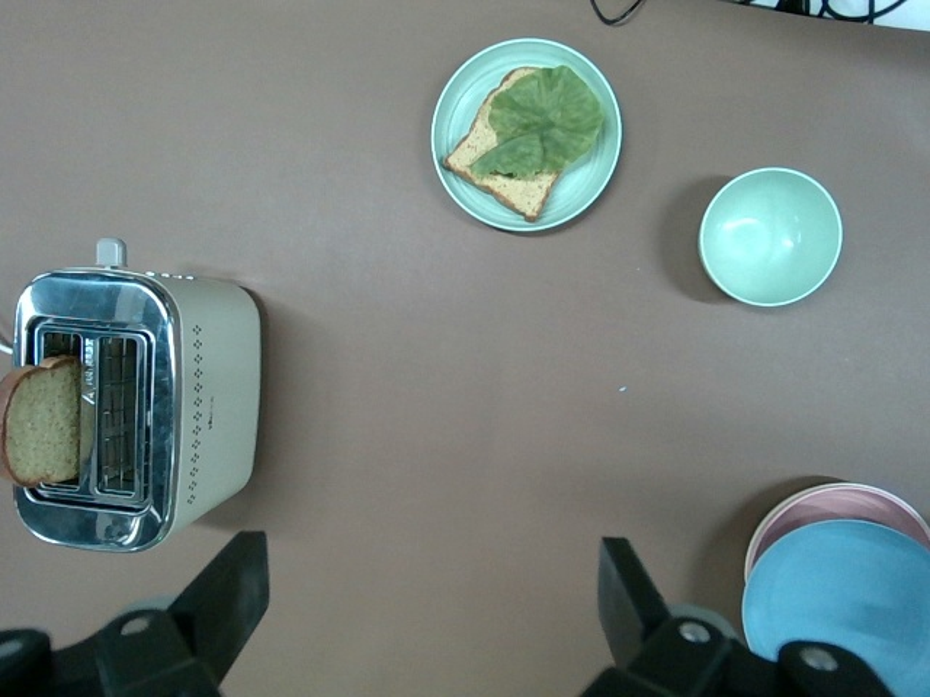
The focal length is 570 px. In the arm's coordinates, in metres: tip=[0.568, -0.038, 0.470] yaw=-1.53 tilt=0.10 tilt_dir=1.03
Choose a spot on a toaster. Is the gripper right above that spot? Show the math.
Toaster: pixel (166, 344)
Going straight down, the gripper lands at: (495, 395)
Offset right in the picture ≈ -0.273 m
Offset up in the picture ≈ 0.064 m
Picture right, in the arm's axes = (cos(yaw), sin(yaw)) = (cos(-1.53), sin(-1.53)) = (0.041, -0.999)
Picture up, in the arm's axes = (-sin(yaw), cos(yaw)) = (0.999, 0.041)
Move = offset right × picture right + offset up × picture up = -0.273 × (0.041, -0.999) + 0.064 × (0.999, 0.041) = (0.053, 0.275) m
Goal = tip + move = (0.568, -0.038) + (0.053, 0.275) = (0.621, 0.237) m
Length of the move = √(0.053² + 0.275²) = 0.280 m
Lined up (within 0.02 m)? 0.280 ≥ 0.02, so no
